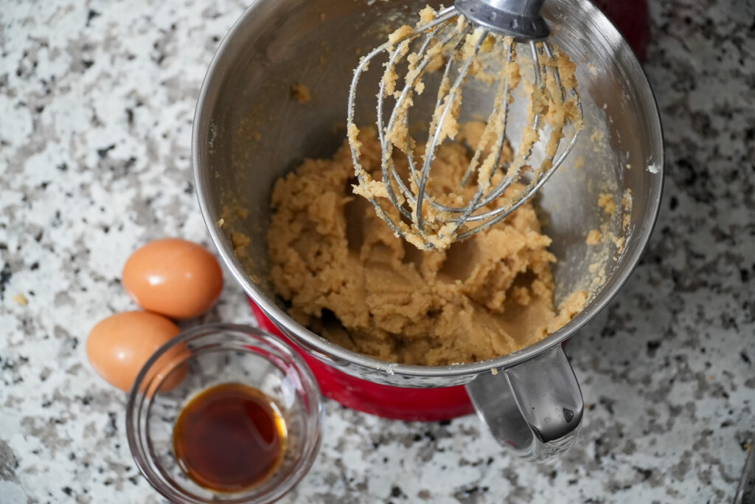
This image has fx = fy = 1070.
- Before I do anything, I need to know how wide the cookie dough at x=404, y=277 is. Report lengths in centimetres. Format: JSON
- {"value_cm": 16.4}
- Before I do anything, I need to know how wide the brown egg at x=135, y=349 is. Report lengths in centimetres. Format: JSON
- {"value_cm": 4.3}
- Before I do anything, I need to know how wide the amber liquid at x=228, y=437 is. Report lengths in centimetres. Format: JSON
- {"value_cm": 5.8}
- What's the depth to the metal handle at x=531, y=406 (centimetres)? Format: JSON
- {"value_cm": 49.0}
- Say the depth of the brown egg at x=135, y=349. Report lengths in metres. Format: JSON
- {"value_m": 0.571}
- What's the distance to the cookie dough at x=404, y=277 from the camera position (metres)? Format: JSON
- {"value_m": 0.573}
